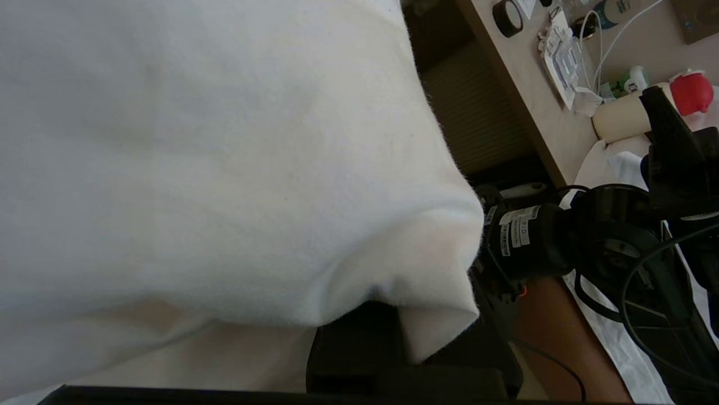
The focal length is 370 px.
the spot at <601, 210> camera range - 35cm
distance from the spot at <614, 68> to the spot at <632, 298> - 65cm
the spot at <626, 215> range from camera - 33cm
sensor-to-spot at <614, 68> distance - 78cm
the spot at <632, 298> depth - 35cm
